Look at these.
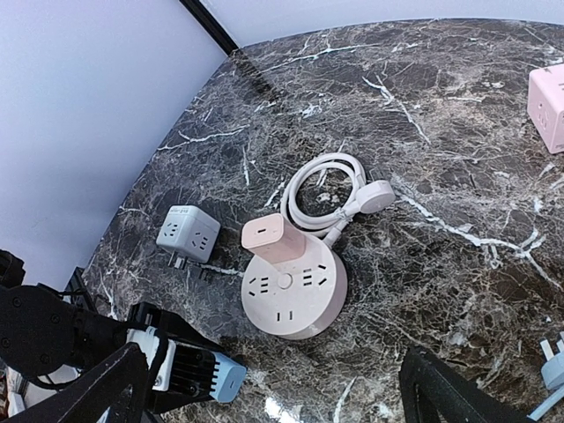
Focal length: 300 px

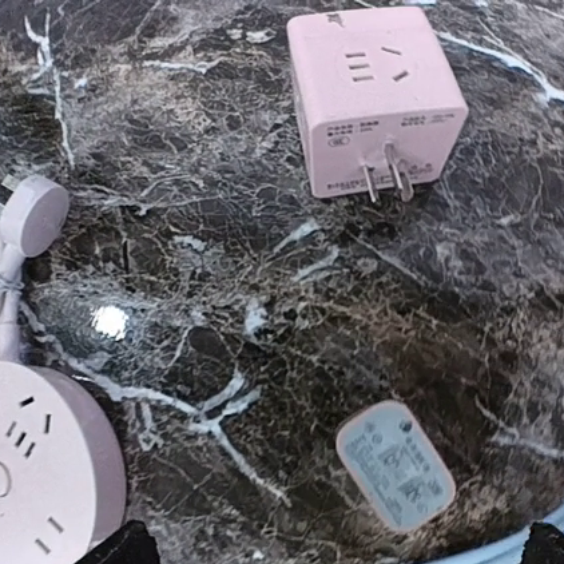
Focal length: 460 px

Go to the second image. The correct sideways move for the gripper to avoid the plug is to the left.
